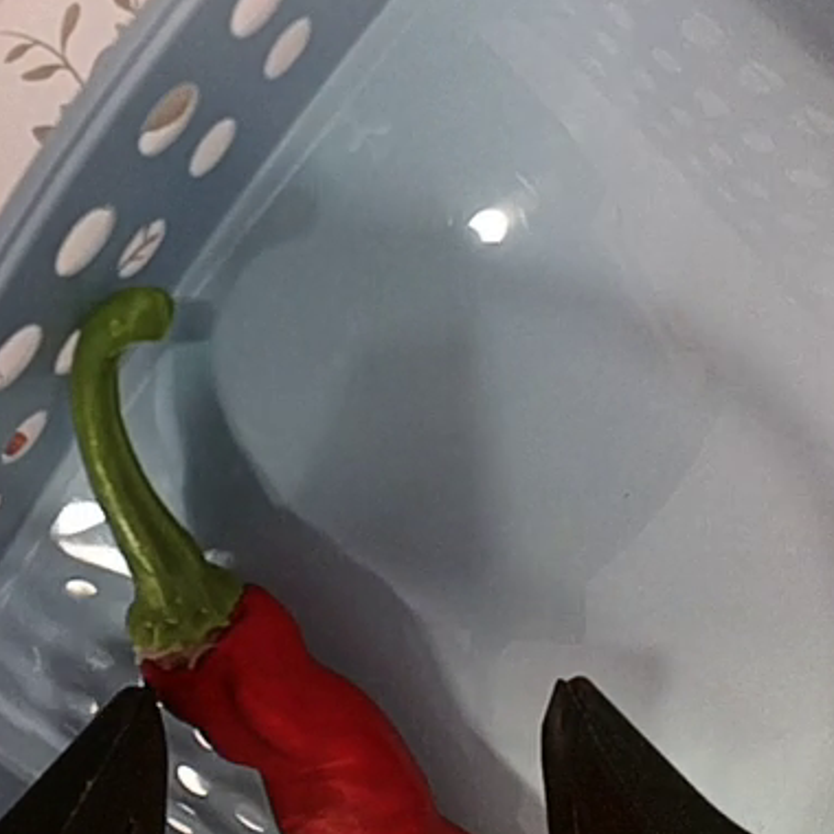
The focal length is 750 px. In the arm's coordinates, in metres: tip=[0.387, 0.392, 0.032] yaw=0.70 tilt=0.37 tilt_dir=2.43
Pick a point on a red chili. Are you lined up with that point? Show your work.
Red chili: pixel (224, 659)
Spot straight below the gripper: (353, 713)
Offset right in the picture ≈ -0.017 m
Offset up in the picture ≈ 0.009 m
Picture right, in the arm's axes = (cos(yaw), sin(yaw)) = (cos(0.70), sin(0.70)) = (0.765, 0.644)
Picture up, in the arm's axes = (-sin(yaw), cos(yaw)) = (-0.644, 0.765)
Move = offset right × picture right + offset up × picture up = -0.017 × (0.765, 0.644) + 0.009 × (-0.644, 0.765) = (-0.019, -0.004) m
Target = tip + move = (0.387, 0.392) + (-0.019, -0.004) = (0.368, 0.388) m
Distance to move = √((-0.019)² + (-0.004)²) = 0.019 m
Lined up (within 0.02 m)? 0.019 < 0.02, so yes
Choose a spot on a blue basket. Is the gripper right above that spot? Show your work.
Blue basket: pixel (600, 268)
Spot straight below the gripper: (353, 713)
Offset right in the picture ≈ 0.037 m
Offset up in the picture ≈ 0.061 m
Picture right, in the arm's axes = (cos(yaw), sin(yaw)) = (cos(0.70), sin(0.70)) = (0.765, 0.644)
Picture up, in the arm's axes = (-sin(yaw), cos(yaw)) = (-0.644, 0.765)
Move = offset right × picture right + offset up × picture up = 0.037 × (0.765, 0.644) + 0.061 × (-0.644, 0.765) = (-0.011, 0.070) m
Target = tip + move = (0.387, 0.392) + (-0.011, 0.070) = (0.376, 0.462) m
Distance to move = √((-0.011)² + 0.070²) = 0.071 m
Lined up (within 0.02 m)? 0.071 ≥ 0.02, so no
